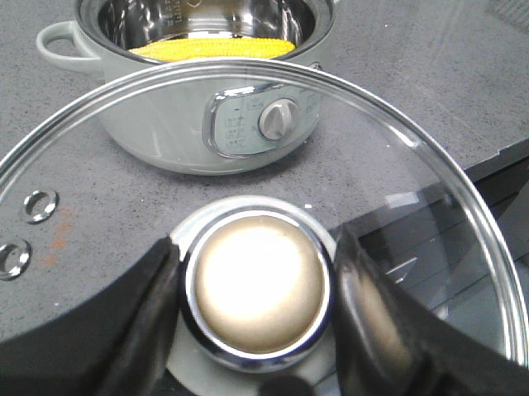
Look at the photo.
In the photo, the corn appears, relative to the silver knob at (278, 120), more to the left.
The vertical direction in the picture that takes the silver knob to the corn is up.
